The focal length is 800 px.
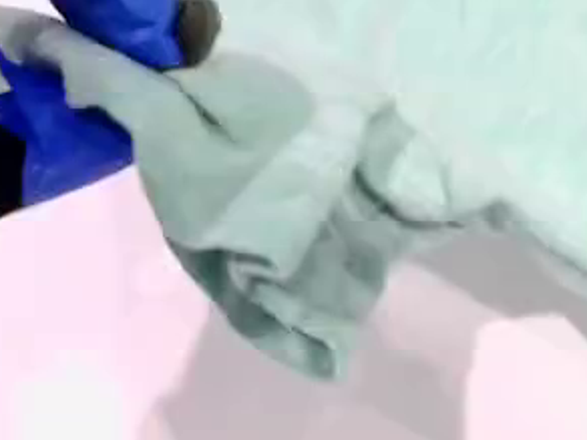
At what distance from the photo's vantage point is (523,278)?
0.118 meters

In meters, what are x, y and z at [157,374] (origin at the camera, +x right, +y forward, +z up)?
(-0.027, 0.156, -0.030)

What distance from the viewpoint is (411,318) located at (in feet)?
0.421

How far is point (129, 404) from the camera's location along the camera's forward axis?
0.159 m

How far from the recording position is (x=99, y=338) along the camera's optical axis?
164 mm

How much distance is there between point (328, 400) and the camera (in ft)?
0.447

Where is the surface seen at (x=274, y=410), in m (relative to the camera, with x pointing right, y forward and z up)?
(-0.004, 0.142, -0.033)

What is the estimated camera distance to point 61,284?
170 mm

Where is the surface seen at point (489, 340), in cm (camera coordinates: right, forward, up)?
(2.8, 12.2, -1.7)

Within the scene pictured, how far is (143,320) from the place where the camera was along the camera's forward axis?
158mm

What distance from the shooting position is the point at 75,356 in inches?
6.59

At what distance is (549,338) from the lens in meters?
0.117
